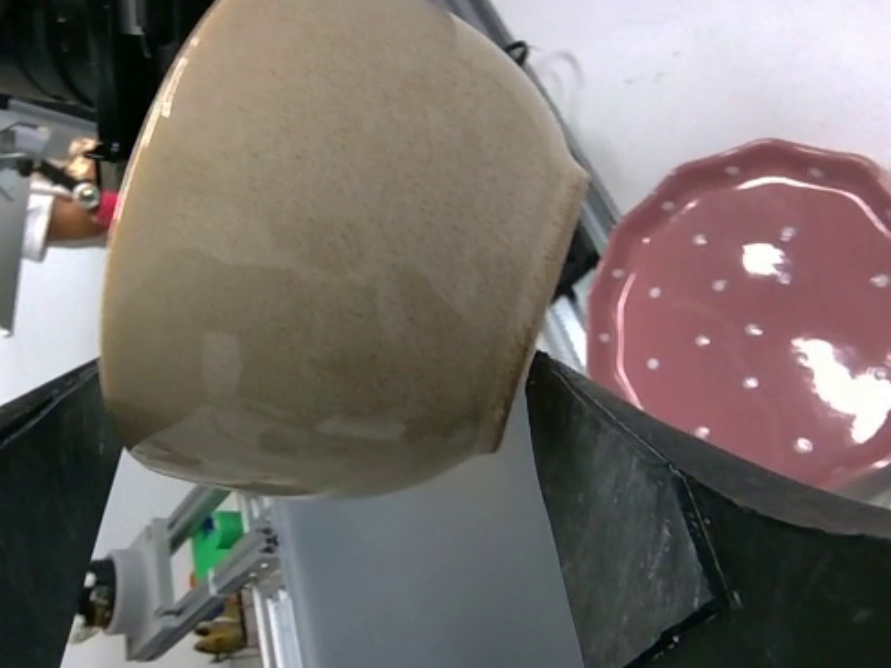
Compared with the jaws, the pink dotted plate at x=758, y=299 is off to the right.
Measured left/right from the fingertips, the cream-beige speckled bowl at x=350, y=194 sits 0.005 m right.
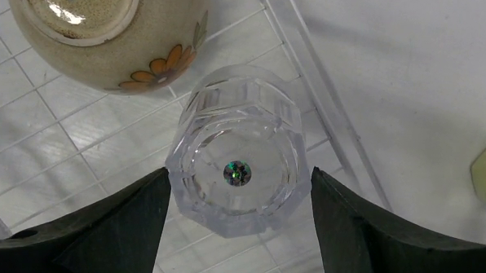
Compared with the jaws, the dish rack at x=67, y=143 is off to the left.
Measured left/right from the fingertips, the cream-beige speckled bowl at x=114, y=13 sits 0.060 m left.
